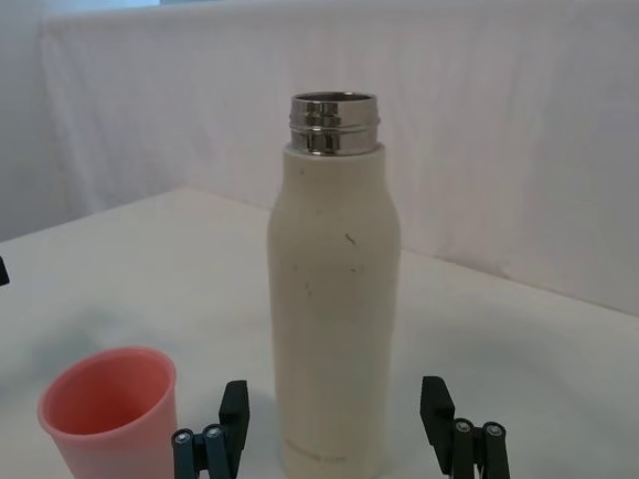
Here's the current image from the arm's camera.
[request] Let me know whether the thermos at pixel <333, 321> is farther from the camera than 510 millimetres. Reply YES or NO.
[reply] NO
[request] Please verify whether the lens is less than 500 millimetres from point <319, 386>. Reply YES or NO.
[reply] YES
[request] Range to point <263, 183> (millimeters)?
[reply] 672 millimetres
